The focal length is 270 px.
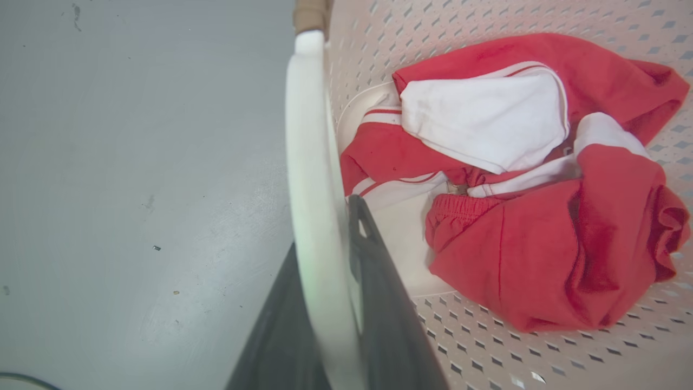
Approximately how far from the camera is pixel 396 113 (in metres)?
0.245

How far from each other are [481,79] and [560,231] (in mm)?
135

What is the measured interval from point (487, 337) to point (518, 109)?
0.618 ft

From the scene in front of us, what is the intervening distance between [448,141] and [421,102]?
0.039m

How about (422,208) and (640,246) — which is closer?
(640,246)

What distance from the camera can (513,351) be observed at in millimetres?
197

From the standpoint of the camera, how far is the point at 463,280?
234 mm

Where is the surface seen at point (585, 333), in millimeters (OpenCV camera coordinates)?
(184, 114, 193)

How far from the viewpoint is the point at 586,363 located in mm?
172

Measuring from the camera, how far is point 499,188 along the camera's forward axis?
0.230m

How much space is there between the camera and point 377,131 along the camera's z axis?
9.66 inches

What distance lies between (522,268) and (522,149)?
0.096 m

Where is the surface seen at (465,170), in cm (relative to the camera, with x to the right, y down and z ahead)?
(11.0, -1.4, 24.3)

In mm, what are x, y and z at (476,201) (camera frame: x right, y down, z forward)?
(116, 15, 236)

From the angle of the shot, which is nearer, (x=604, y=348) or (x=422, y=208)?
(x=604, y=348)

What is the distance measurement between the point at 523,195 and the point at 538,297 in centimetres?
8.3

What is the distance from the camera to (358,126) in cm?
26.9

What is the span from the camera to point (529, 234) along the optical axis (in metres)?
0.208

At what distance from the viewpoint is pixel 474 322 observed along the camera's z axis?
231 millimetres

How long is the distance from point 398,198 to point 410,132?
0.070m
